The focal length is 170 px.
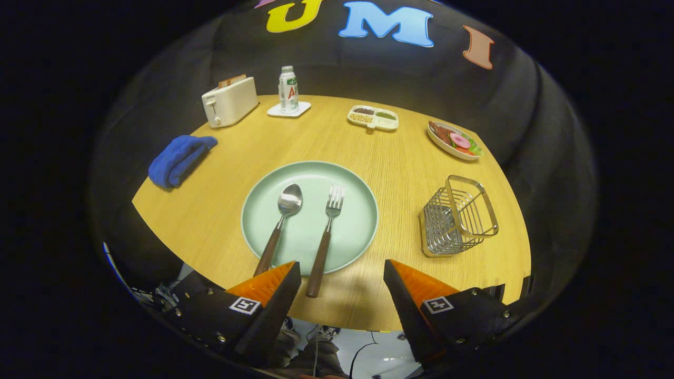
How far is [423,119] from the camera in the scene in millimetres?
563

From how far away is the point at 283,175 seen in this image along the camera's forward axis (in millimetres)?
302

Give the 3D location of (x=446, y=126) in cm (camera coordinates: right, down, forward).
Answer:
(38.0, -29.3, 49.3)

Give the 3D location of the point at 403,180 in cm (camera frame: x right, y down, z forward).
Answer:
(12.2, -3.5, 32.5)

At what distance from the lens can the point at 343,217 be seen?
262mm

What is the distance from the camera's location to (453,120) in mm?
573

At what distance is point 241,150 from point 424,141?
50.3cm

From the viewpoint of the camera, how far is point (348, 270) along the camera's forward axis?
213 millimetres

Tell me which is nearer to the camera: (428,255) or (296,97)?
(428,255)

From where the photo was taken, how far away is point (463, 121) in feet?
1.826

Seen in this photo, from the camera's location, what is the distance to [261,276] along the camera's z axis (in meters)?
0.109

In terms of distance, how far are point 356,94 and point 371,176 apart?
0.538 meters

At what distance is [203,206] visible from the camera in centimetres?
26.6

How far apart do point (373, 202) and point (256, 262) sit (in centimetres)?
20.2

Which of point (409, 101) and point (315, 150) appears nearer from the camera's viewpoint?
point (315, 150)

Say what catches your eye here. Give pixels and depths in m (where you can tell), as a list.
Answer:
- wire cutlery holder [458, 215]
- table [400, 174]: 0.337 m
- green plate [357, 206]: 0.273 m
- fork [327, 232]: 0.233 m

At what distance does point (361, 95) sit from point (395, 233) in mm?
666

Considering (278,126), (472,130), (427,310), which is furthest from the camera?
(472,130)
